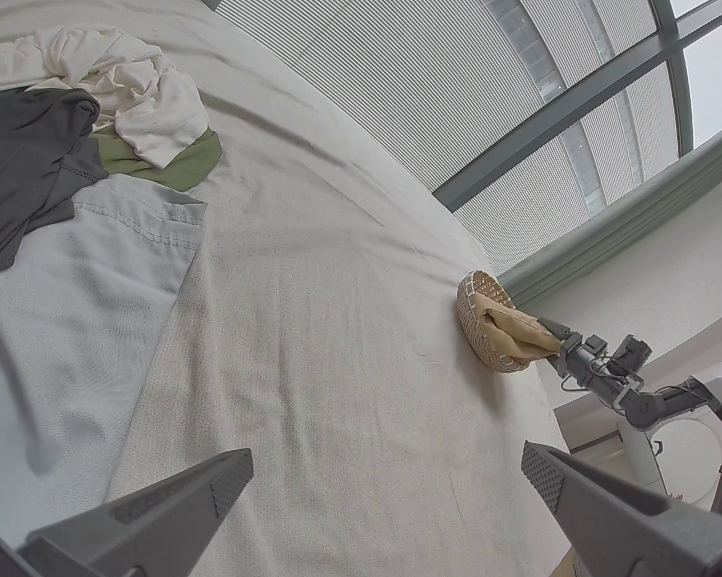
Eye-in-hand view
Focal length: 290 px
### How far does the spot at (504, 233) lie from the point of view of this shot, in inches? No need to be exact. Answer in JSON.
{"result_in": 62}

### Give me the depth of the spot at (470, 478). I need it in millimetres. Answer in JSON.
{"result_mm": 362}

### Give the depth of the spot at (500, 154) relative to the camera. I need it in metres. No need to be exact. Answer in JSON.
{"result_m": 1.26}

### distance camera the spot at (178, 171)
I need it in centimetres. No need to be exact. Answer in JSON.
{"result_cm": 29}

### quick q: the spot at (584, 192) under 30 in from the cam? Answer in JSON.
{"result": false}

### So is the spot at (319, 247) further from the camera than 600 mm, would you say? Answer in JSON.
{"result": false}

